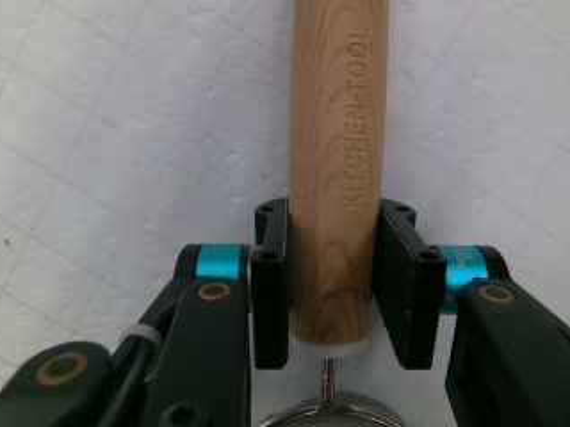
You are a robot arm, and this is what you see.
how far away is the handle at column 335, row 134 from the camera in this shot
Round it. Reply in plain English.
Judging by eye, the handle at column 335, row 134 is 7 cm from the camera.
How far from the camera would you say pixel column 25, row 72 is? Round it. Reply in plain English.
The estimated depth of pixel column 25, row 72 from the camera is 10 cm.
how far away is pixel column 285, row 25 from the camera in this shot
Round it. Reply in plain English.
Along the camera's viewing axis, pixel column 285, row 25 is 10 cm out.
